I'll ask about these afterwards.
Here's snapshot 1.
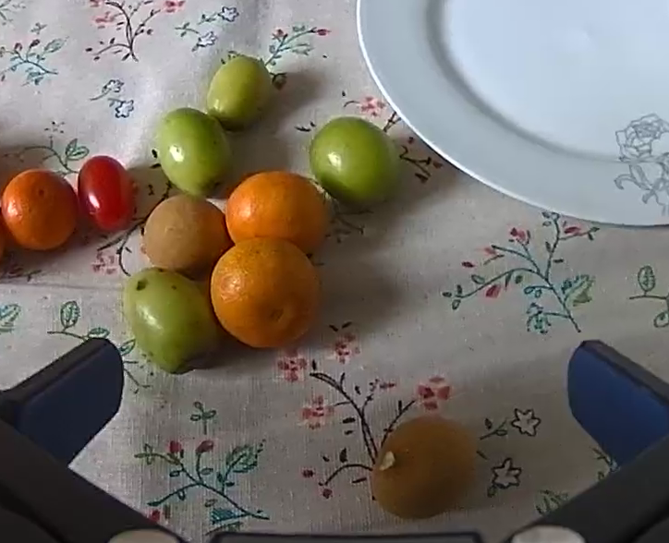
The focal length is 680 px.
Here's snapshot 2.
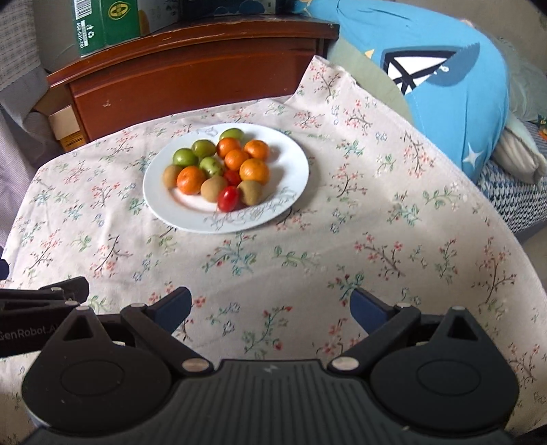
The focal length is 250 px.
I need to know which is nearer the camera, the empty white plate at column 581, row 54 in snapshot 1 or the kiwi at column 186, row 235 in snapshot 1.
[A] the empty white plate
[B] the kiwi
B
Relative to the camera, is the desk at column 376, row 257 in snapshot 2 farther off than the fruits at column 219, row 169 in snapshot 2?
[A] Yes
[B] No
B
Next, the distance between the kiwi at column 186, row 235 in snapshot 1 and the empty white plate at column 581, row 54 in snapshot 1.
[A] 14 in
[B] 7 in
B
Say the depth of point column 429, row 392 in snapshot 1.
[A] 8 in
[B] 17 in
A
